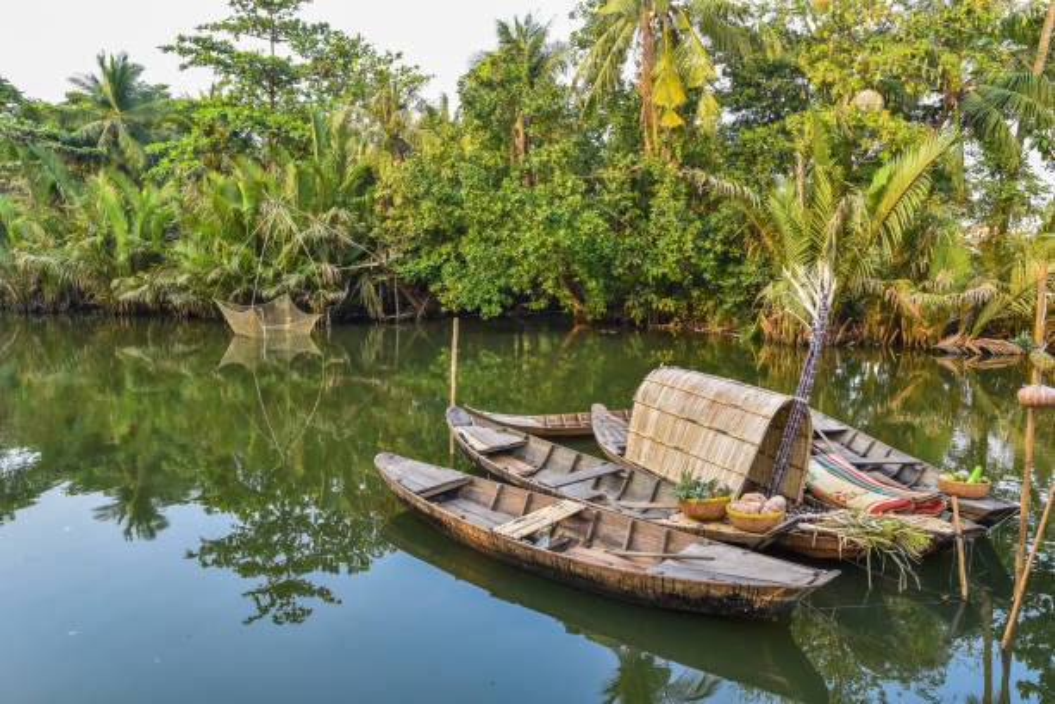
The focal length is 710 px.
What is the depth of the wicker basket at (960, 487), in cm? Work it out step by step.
Opposite edges: (936, 484), (990, 491)
Physical size ≈ 40.8 cm
Size in pixels = sqrt((990 - 936)^2 + (491 - 484)^2) = 54 px
Depth = focal length * physical size / size in pixels = 710 * 40.8 / 54 = 536.4 cm
